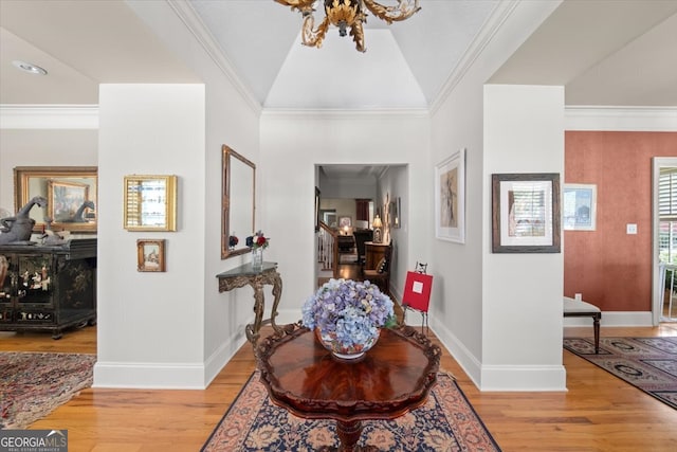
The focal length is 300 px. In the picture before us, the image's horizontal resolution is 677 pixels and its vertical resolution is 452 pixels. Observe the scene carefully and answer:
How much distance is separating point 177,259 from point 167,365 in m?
0.91

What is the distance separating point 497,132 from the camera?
252cm

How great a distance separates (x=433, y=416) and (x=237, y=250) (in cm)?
239

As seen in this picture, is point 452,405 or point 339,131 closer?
point 452,405

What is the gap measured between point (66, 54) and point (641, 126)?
20.6ft

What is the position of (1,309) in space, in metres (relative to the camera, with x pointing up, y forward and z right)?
(-0.98, 3.52, -3.96)

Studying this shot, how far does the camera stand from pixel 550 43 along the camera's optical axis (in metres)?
1.94

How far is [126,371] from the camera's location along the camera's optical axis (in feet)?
8.39

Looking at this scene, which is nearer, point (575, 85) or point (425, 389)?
point (425, 389)

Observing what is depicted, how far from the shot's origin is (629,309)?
4.07 metres

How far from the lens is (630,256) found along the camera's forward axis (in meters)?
4.05

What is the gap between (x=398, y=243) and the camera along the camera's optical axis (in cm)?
539

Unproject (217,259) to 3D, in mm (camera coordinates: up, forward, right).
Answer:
(-320, 2832, -1145)

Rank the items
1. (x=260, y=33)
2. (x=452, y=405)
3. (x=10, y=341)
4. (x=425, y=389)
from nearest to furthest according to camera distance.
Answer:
(x=425, y=389) < (x=452, y=405) < (x=260, y=33) < (x=10, y=341)

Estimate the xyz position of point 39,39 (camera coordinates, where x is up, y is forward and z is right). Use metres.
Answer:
(1.18, 1.89, -1.89)

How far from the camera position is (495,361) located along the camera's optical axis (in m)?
2.56

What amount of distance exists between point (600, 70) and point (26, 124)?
7045 millimetres

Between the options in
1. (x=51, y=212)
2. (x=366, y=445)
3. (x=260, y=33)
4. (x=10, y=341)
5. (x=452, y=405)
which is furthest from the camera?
(x=51, y=212)

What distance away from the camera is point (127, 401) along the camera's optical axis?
235 centimetres

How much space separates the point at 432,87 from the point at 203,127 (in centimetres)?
263

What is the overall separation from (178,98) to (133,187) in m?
0.84

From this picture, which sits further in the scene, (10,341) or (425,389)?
(10,341)

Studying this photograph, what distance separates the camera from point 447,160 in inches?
131
